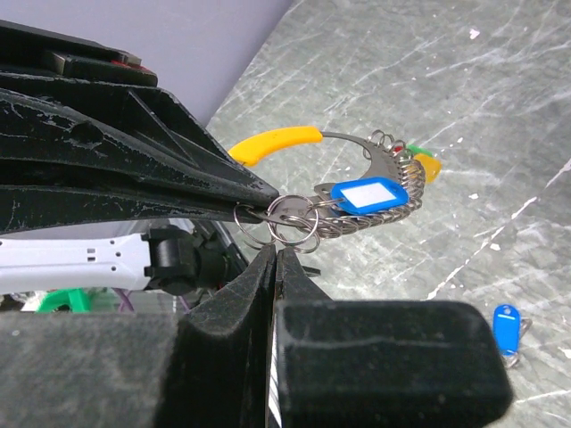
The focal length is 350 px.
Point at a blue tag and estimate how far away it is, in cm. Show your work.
Pixel: (506, 327)
Opposite edges: (506, 305), (506, 355)
Apparent size = 355 - 305 = 50 px
True size ≈ 4.8 cm
Depth = focal length * true size / apparent size = 350 * 4.8 / 50 = 33.6 cm
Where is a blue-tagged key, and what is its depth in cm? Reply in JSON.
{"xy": [369, 195], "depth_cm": 17.0}
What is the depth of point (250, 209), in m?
0.16
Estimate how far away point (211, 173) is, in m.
0.15
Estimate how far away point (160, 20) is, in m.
0.56
